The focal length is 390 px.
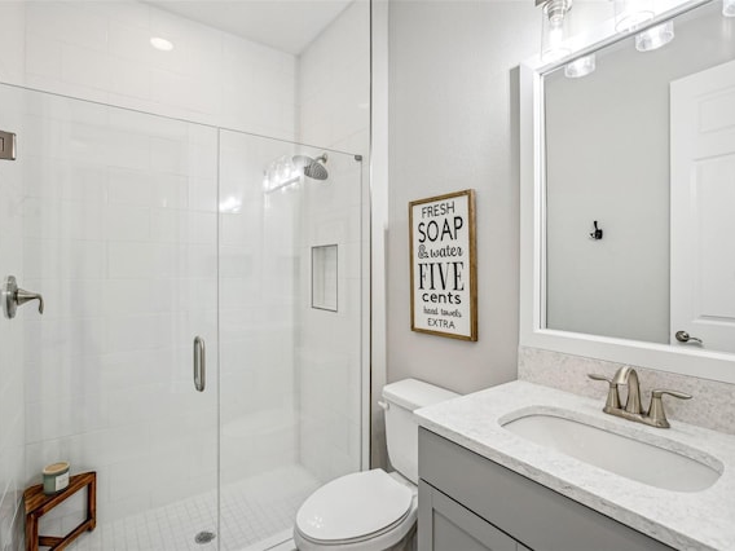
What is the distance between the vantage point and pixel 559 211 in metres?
1.24

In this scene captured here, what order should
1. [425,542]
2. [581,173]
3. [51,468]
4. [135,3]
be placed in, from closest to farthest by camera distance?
[425,542] → [581,173] → [51,468] → [135,3]

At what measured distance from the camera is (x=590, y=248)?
117cm

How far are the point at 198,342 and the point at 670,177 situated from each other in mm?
1832

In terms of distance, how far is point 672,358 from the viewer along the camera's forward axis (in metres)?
0.96

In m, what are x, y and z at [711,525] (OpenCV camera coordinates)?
(0.50, 0.37, 0.57)

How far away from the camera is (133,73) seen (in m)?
1.97

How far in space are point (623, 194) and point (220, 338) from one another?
1.65 metres

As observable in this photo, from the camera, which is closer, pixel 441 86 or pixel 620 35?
pixel 620 35

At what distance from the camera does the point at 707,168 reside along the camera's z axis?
935 millimetres

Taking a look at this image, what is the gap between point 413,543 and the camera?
150 centimetres

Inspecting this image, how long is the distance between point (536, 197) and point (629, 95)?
1.17 feet

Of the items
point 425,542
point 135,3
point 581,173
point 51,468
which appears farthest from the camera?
point 135,3

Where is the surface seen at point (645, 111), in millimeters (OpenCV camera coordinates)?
(755, -445, 1055)

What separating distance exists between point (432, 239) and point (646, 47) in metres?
0.90

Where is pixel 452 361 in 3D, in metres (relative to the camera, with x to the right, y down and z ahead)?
(0.35, 0.35, 1.59)

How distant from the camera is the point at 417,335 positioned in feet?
5.81

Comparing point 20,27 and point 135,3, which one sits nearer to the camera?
point 20,27

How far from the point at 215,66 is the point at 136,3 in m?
0.44

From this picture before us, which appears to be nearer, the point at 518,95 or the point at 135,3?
the point at 518,95

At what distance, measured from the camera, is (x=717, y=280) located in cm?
92

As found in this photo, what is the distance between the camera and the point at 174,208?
5.67 ft

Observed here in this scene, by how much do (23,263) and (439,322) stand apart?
5.28 ft
